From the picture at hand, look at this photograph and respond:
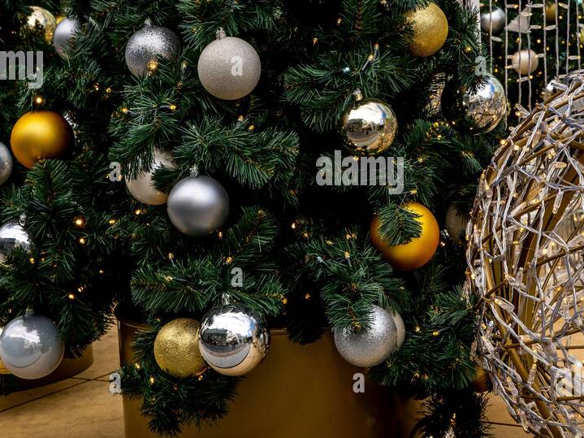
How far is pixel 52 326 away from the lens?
3439mm

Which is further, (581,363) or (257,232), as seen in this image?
(257,232)

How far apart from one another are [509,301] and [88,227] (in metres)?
1.32

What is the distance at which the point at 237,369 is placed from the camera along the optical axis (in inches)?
113

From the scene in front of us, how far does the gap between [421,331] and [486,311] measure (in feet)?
0.85

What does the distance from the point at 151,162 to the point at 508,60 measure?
14.4ft

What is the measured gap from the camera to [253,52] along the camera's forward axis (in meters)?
2.89

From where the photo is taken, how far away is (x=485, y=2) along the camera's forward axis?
6777 millimetres

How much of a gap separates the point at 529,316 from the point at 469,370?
24 centimetres

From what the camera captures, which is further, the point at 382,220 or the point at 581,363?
the point at 382,220

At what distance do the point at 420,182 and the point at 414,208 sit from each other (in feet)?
0.30

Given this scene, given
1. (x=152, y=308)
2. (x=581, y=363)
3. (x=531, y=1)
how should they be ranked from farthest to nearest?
(x=531, y=1) > (x=152, y=308) > (x=581, y=363)

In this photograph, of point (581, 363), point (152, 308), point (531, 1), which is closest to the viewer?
point (581, 363)

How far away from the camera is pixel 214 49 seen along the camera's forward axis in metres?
2.87

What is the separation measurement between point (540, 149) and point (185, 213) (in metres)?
0.92

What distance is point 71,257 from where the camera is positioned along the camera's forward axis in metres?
3.38

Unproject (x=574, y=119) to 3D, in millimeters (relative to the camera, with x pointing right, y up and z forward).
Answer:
(690, 242, 2666)

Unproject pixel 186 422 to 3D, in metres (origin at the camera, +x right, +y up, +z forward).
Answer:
(-0.29, -0.56, 3.09)

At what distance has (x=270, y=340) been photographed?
10.0 feet

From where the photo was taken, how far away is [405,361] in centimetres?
299

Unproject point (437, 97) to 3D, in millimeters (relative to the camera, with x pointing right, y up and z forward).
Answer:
(429, 360, 3245)

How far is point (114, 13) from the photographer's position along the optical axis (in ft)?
10.6
